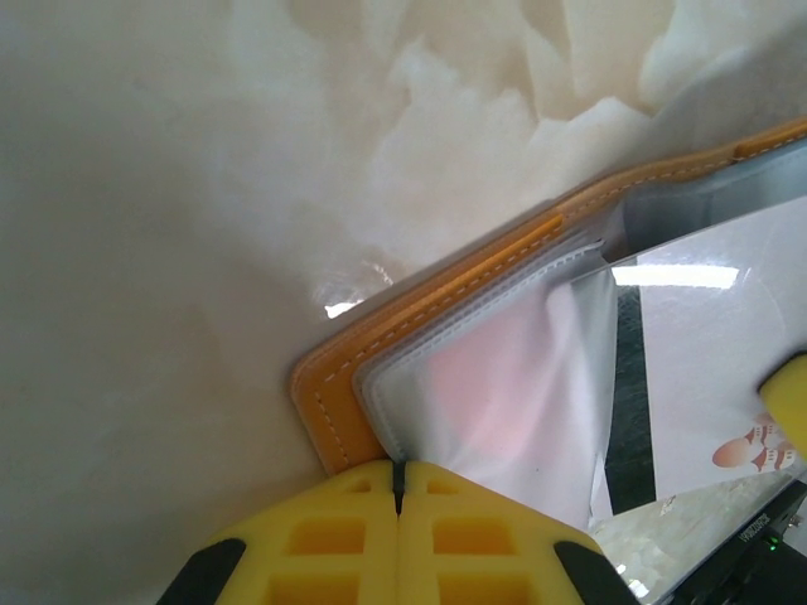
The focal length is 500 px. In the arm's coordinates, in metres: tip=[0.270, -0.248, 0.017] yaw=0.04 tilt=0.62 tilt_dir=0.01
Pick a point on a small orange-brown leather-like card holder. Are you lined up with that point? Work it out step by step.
Small orange-brown leather-like card holder: pixel (325, 397)
Spot straight below the gripper: (384, 471)
Offset right in the picture: about -0.013 m
Offset up in the picture: about 0.025 m
Picture right, in the arm's axes = (cos(yaw), sin(yaw)) = (cos(0.04), sin(0.04)) = (0.999, 0.040)
Picture up, in the arm's axes = (-sin(yaw), cos(yaw)) = (-0.040, 0.999)
Move = offset right * picture right + offset up * picture up = -0.013 * (0.999, 0.040) + 0.025 * (-0.040, 0.999) = (-0.014, 0.024) m
Goal = tip + move = (0.270, -0.248) + (-0.014, 0.024) = (0.256, -0.224) m
Length of the move = sqrt((-0.014)^2 + 0.024^2) = 0.028 m
Lined up (within 0.02 m)? 0.028 >= 0.02, so no
